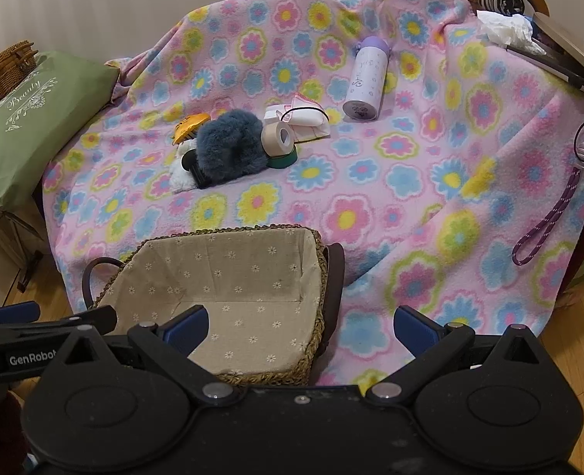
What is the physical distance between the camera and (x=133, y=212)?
0.39 m

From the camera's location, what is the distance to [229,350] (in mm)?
298

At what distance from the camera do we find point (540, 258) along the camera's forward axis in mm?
211

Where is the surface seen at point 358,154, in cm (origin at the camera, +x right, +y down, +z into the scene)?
(9.6, -12.0, 39.8)

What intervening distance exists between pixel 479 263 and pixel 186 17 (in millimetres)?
715

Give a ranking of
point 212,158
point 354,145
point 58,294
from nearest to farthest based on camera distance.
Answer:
point 212,158 → point 354,145 → point 58,294

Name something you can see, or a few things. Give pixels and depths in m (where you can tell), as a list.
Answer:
- white plush [179,172]: 0.403 m
- orange pouch [190,124]: 0.462 m
- flowered pink blanket [374,184]: 0.347 m
- woven basket [320,249]
- beige tape roll [279,135]: 0.377 m
- purple lanyard [547,222]: 0.195 m

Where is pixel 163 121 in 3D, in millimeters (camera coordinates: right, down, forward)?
(-291, -260, 568)

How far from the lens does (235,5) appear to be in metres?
0.46

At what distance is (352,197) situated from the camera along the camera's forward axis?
33.8 cm

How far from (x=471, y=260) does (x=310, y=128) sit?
30.4cm

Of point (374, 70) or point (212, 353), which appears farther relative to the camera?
point (374, 70)

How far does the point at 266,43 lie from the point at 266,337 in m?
0.54

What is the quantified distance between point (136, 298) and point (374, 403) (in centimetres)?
33.3

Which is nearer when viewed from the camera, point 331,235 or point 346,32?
point 331,235

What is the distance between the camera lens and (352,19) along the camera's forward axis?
46.5cm

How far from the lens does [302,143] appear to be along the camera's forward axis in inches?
17.48

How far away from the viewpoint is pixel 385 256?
29.7cm
